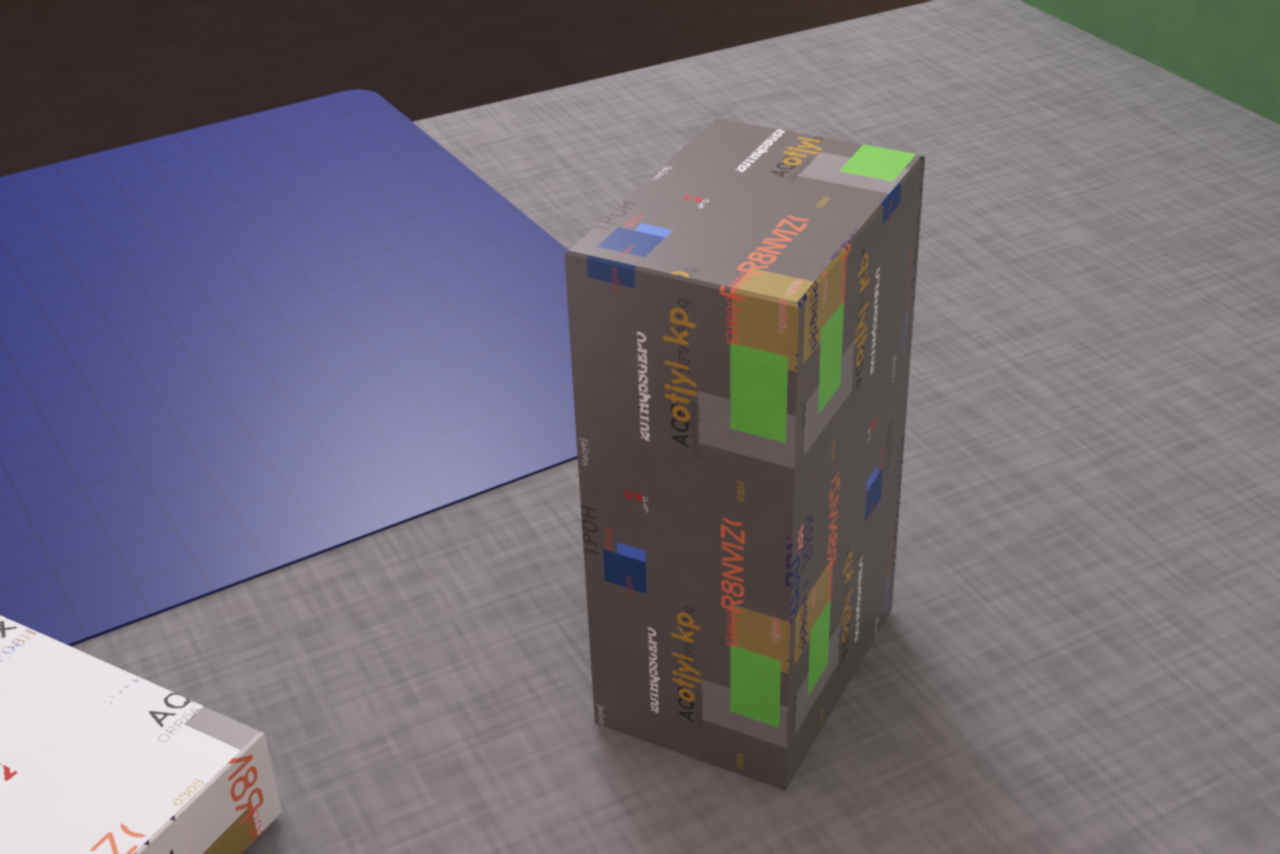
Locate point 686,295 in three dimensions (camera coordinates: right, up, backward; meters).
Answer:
(0.011, 0.031, -0.395)

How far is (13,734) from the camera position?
45.4 centimetres

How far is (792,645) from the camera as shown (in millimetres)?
443

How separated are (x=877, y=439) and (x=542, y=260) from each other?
29.7 cm

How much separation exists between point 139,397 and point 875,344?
1.094 ft

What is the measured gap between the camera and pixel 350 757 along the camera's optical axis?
0.490 metres

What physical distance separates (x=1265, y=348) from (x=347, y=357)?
36.9 centimetres

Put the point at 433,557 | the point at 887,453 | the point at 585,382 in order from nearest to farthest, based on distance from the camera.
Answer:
the point at 585,382
the point at 887,453
the point at 433,557

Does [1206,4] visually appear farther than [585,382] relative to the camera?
Yes

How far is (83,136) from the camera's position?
91.24 inches

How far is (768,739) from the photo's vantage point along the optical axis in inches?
18.28

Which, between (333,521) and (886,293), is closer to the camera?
(886,293)

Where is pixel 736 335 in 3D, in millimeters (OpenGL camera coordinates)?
(23, 22, -394)

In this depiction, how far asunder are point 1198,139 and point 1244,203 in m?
0.069

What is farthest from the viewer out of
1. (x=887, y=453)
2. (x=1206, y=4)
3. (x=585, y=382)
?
(x=1206, y=4)

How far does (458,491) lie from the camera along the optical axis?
594 mm

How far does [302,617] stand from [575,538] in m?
0.096

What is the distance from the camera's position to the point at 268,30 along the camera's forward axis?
263.1 cm

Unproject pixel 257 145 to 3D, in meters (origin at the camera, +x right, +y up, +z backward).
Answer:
(-0.195, 0.144, -0.842)

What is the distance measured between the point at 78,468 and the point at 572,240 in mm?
246

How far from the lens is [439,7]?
8.832 ft

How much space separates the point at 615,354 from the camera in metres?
0.415

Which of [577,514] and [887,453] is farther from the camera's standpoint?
[577,514]
